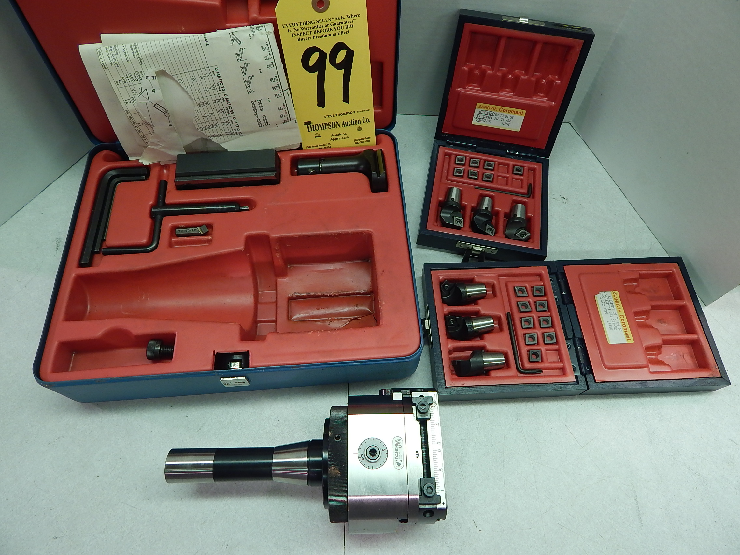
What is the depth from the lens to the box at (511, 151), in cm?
47.5
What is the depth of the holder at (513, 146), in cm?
47.5
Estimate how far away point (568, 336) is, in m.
0.436
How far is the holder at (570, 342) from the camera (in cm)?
44.7
